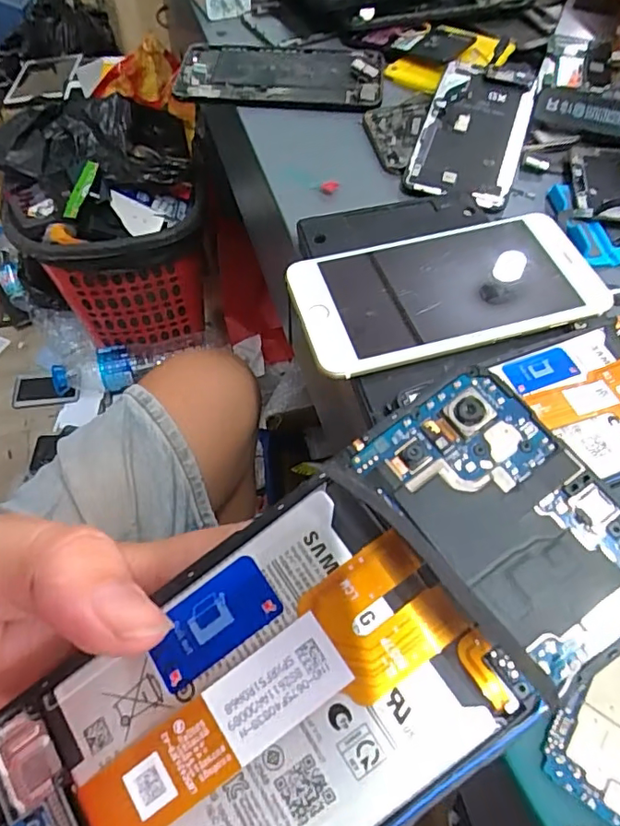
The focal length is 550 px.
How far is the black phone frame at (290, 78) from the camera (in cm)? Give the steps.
Edge pixels: (175, 77), (382, 83)
True size ≈ 15.8 cm
Apparent size = sqrt((382 - 175)^2 + (83 - 77)^2) = 207 px
Distance = focal length * true size / apparent size = 550 * 15.8 / 207 = 42.0 cm
